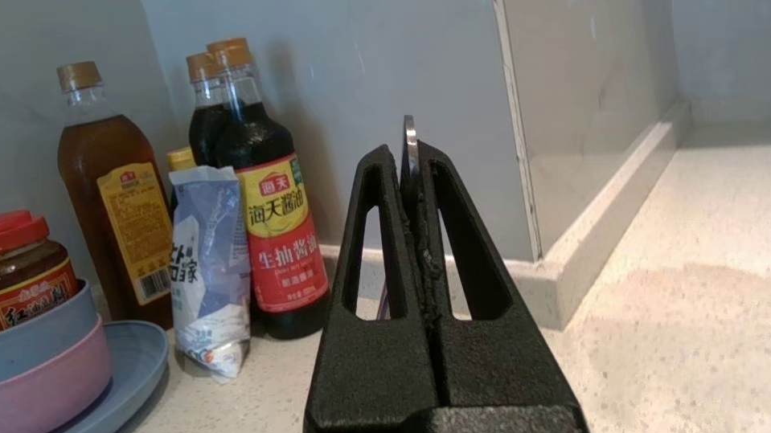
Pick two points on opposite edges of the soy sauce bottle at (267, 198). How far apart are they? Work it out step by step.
Physical size ~ 25.0 cm
Edges: (224, 40), (305, 335)
Size in the image = sqrt((305 - 224)**2 + (335 - 40)**2) = 306 px
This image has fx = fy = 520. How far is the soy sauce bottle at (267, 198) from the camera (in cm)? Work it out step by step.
Depth = focal length * physical size / size in the image = 520 * 25.0 / 306 = 42.5 cm
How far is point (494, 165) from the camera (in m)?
0.382
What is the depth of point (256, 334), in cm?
46.3
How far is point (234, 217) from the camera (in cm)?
41.4
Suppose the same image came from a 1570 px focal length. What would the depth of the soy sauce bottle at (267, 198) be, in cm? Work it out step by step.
Depth = focal length * physical size / size in the image = 1570 * 25.0 / 306 = 128.3 cm
